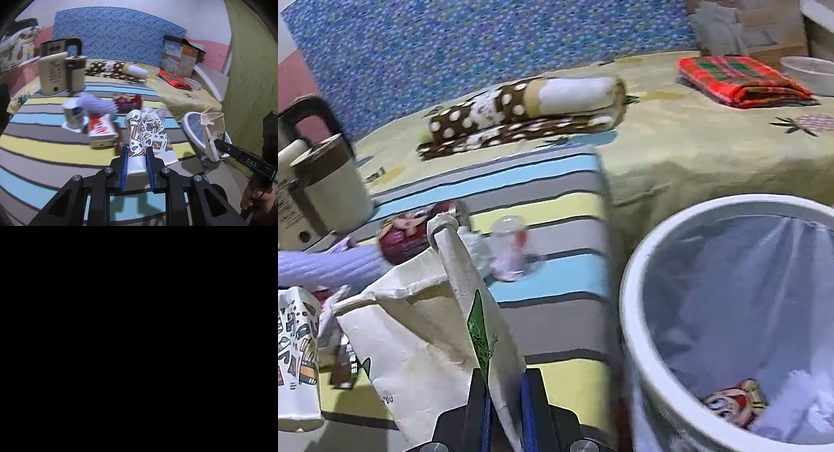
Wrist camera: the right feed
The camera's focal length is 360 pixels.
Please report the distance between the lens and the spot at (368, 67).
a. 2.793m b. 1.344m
b. 1.344m
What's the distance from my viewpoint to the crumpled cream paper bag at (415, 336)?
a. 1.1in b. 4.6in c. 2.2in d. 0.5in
b. 4.6in
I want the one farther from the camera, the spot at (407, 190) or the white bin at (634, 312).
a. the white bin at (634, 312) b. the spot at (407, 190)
b. the spot at (407, 190)
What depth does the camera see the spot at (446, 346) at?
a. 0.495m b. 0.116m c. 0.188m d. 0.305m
b. 0.116m
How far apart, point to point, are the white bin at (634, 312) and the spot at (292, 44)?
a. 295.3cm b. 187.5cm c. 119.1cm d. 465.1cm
b. 187.5cm
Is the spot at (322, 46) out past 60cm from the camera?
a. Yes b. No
a. Yes
